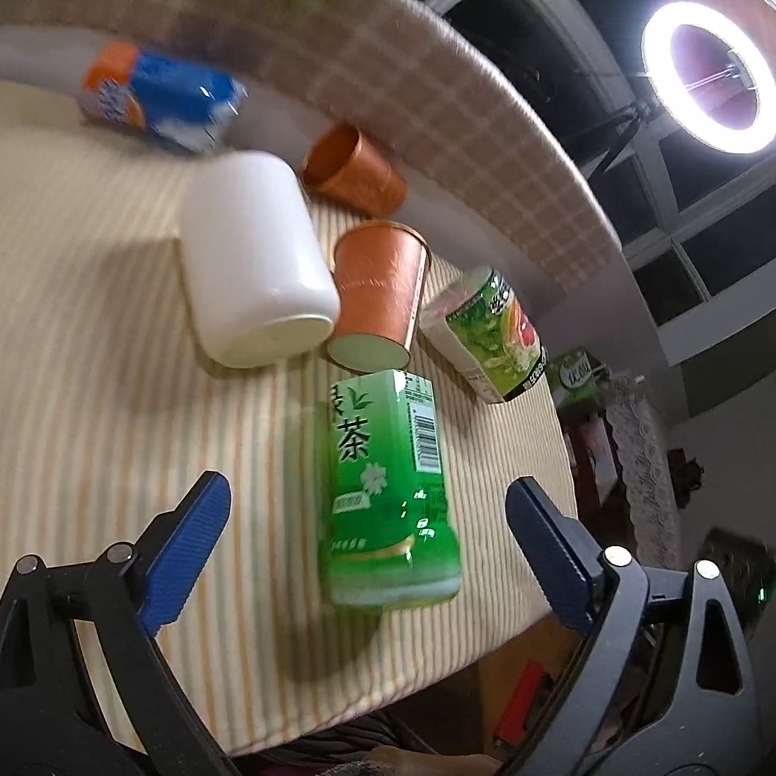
**To grasp the green tea bottle seen at column 394, row 545, what opening width is needed? Tell me briefly.**
Maybe 0.054 meters.

**Would you say the copper-orange cup seen at column 344, row 168 or the striped cloth seen at column 56, row 407 is farther from the camera? Tell me briefly.**
The copper-orange cup.

**camera to the white jar seen at column 265, row 300 distance pls
Tell me briefly.**
Approximately 0.145 meters.

**What's the camera depth reading for the green tea bottle seen at column 394, row 545? Tell me briefly.**
About 0.146 meters.

